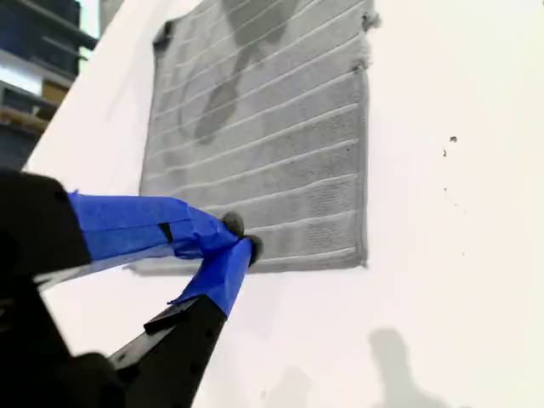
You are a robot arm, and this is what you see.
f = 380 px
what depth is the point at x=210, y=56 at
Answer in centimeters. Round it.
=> That's 37cm.
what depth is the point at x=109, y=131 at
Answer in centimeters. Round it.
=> That's 49cm.
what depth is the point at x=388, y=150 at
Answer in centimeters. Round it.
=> That's 23cm.
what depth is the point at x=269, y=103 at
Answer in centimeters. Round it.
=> That's 31cm.
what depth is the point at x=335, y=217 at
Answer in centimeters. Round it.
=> That's 25cm.
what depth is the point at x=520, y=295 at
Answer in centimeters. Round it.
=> That's 18cm.
